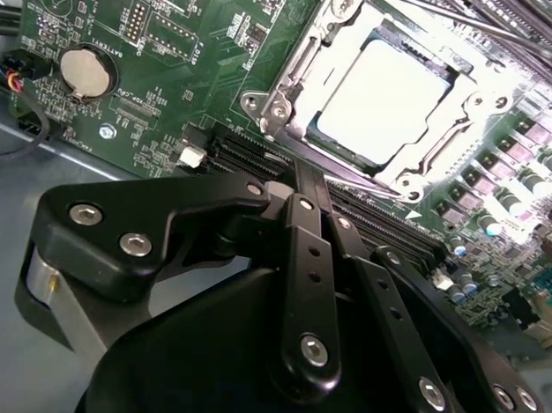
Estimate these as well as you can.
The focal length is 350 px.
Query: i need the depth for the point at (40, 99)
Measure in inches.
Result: 6.3 in
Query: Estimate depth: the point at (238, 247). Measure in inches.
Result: 4.3 in
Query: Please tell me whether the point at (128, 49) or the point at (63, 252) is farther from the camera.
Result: The point at (128, 49)
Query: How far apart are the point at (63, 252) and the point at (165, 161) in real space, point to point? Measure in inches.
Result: 4.4 in
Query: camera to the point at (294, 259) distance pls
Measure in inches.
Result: 3.4 in
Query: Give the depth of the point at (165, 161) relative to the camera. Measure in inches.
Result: 6.9 in
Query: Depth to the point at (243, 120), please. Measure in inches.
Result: 6.3 in
